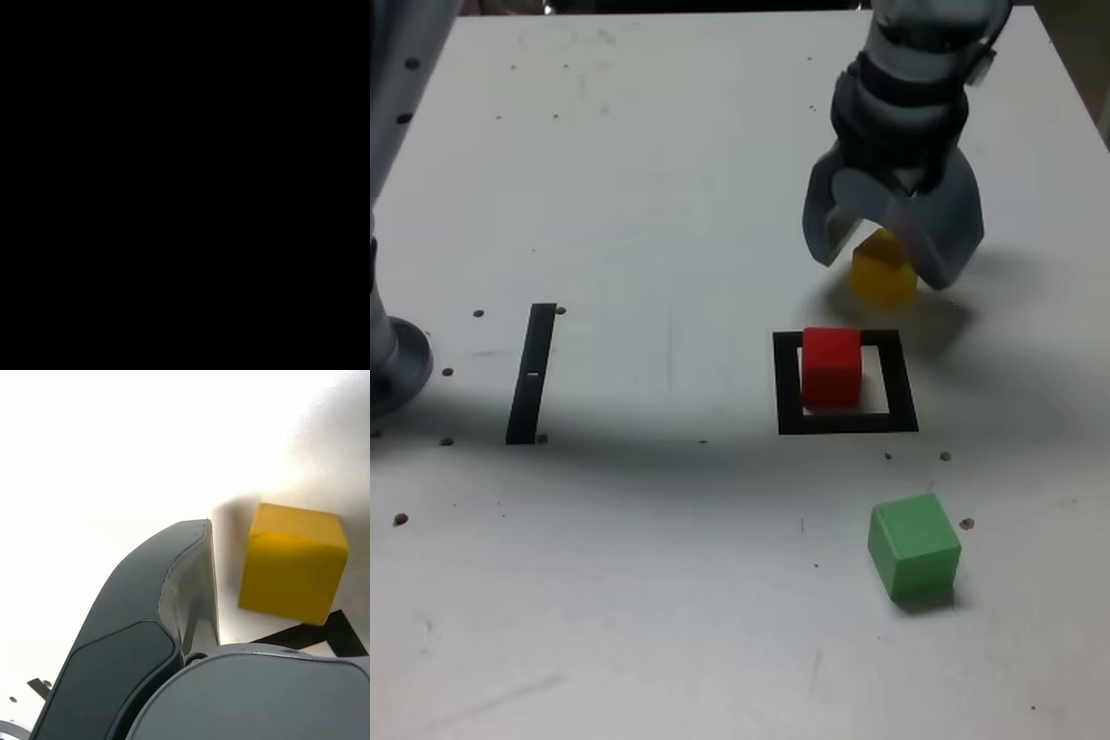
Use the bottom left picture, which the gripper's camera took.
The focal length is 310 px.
open gripper how much for the yellow cube located at (293, 563)? (in mm) 39
What's the distance from my viewpoint to the yellow cube located at (293, 563)? (in mm) 125
